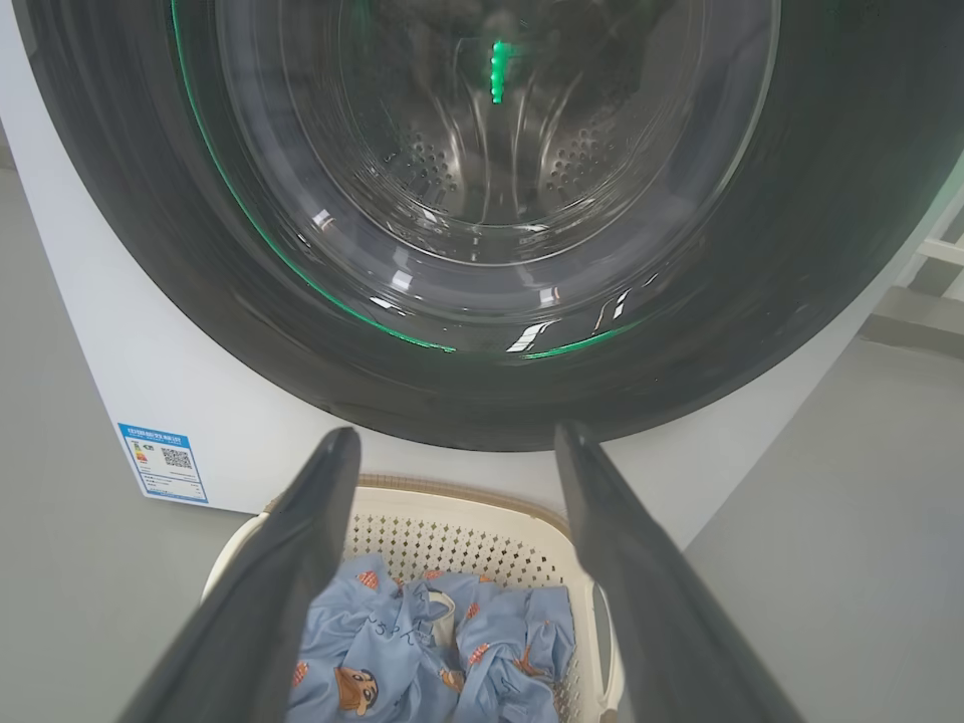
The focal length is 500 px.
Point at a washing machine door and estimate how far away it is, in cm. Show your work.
Location: (832, 250)
Endpoints: (110, 225), (915, 225)
Span in the image = 915 - 110 = 805 px
Actual span ≈ 44.6 cm
Depth = focal length * actual span / span in the image = 500 * 44.6 / 805 = 27.7 cm
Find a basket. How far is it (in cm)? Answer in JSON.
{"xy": [452, 522], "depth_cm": 46.2}
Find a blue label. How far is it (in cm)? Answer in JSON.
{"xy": [163, 463], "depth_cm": 46.8}
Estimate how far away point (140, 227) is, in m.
0.299
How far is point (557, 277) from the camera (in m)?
0.353
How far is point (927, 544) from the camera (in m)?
0.653
